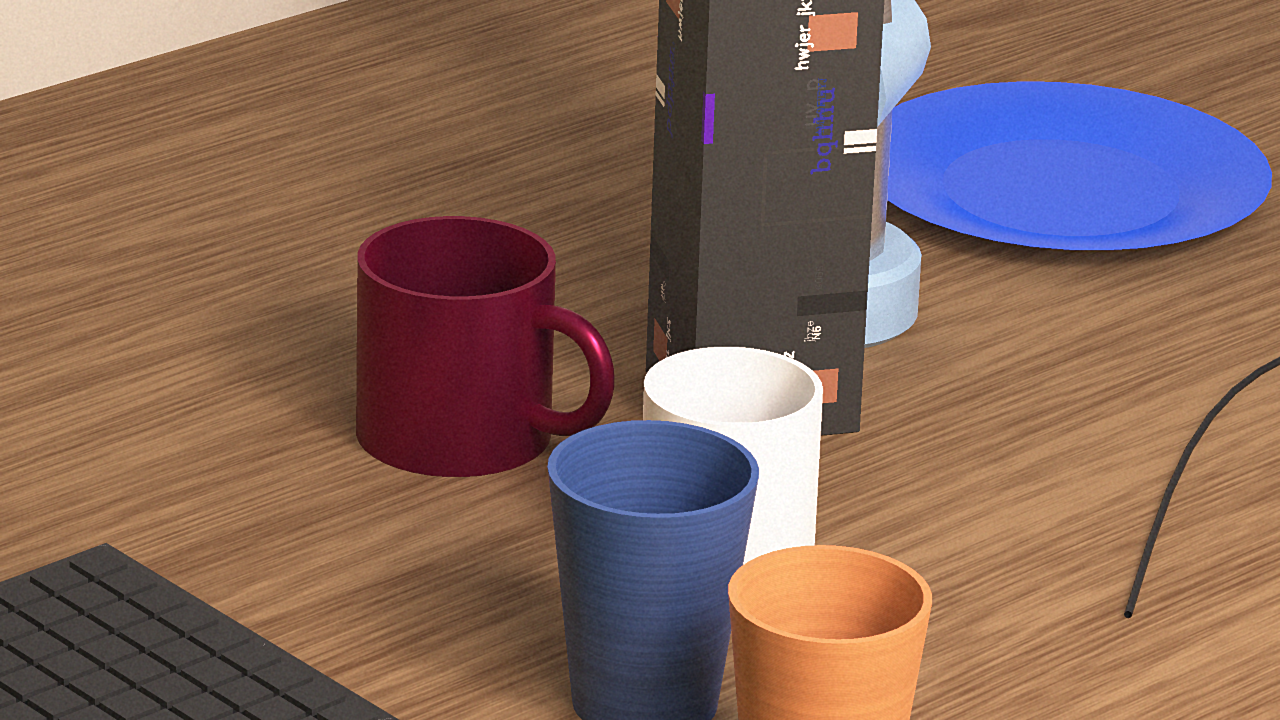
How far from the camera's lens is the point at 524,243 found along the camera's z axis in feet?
6.82

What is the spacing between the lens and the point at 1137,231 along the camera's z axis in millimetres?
2275

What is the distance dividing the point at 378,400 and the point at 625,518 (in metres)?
0.26

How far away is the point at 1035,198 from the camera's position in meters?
2.31

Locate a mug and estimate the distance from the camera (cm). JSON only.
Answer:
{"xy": [464, 348], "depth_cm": 202.5}

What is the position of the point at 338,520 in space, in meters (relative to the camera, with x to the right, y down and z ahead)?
(-0.122, 0.065, 2.014)

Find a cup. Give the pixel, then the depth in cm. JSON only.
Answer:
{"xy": [649, 564], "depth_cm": 182.1}

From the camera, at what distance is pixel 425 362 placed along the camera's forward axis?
2.03m

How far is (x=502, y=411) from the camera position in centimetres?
204.4

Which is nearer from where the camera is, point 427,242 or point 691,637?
point 691,637

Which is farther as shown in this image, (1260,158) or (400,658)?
(1260,158)

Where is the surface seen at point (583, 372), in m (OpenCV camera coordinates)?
(-0.024, 0.005, 2.142)

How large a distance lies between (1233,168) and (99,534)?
616mm

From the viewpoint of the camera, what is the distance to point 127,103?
2389mm

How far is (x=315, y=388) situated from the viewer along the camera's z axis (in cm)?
212.0

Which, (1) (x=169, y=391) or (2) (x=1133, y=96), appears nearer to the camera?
(1) (x=169, y=391)

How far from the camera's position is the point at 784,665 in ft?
5.72

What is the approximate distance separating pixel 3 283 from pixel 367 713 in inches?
17.20

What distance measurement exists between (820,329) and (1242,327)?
0.763 ft
